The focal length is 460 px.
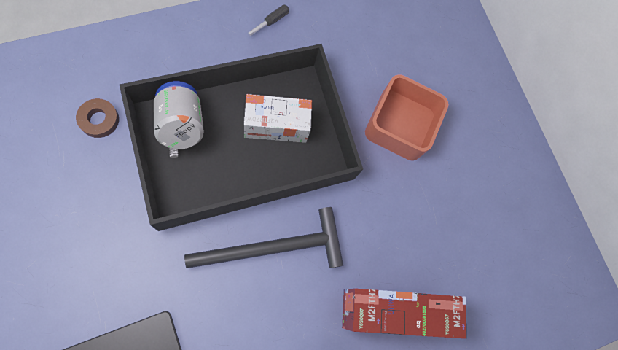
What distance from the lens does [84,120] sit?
854mm

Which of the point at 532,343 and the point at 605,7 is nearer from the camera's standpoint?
the point at 605,7

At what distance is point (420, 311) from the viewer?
76.7 cm

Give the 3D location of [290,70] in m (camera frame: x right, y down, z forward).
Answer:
(-0.038, -0.214, 0.950)

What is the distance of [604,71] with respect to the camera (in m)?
0.81

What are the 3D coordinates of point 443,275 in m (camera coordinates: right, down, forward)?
(0.256, 0.192, 0.884)

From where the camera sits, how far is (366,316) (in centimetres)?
75.4

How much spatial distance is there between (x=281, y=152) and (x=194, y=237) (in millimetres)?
230

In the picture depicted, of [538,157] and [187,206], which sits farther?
[538,157]

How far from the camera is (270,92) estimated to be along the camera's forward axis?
93.2 centimetres

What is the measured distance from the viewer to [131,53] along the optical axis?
919mm

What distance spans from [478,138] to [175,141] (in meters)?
0.61

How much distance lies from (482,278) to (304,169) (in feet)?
1.32

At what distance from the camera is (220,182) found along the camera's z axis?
0.87m

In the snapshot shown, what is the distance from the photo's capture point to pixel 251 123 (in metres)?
0.84

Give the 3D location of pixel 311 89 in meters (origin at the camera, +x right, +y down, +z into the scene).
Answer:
(0.005, -0.175, 0.946)

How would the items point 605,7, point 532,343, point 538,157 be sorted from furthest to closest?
point 538,157, point 532,343, point 605,7

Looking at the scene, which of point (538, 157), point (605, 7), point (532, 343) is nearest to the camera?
point (605, 7)

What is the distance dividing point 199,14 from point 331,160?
41.0 centimetres

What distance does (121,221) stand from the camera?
0.83 metres

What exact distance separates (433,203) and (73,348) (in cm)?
69.2

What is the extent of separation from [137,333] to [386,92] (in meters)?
0.62
